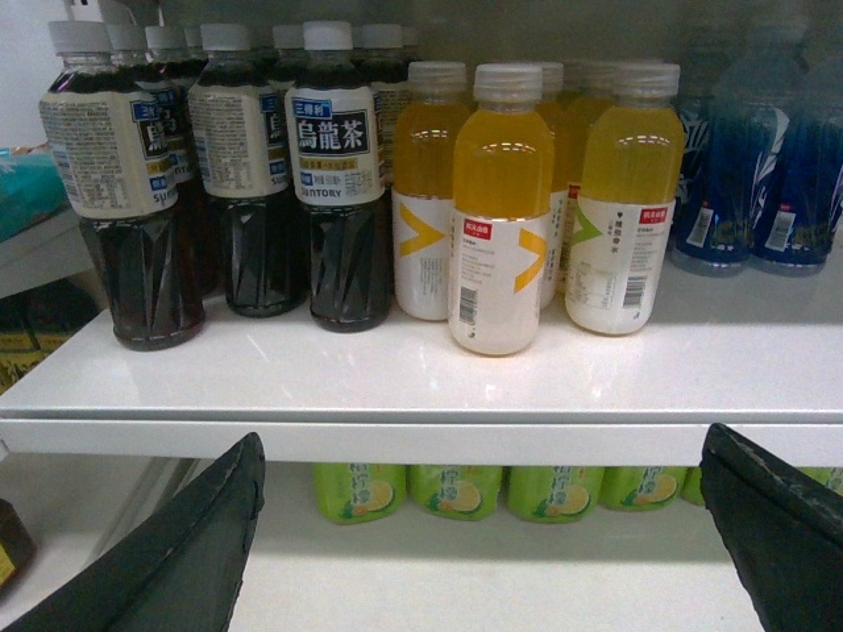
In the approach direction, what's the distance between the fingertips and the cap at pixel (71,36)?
It's 267 millimetres.
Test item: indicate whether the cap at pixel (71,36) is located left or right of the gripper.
Left, no doubt.
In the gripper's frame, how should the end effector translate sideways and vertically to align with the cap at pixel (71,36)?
Move 222 millimetres left and 65 millimetres up.
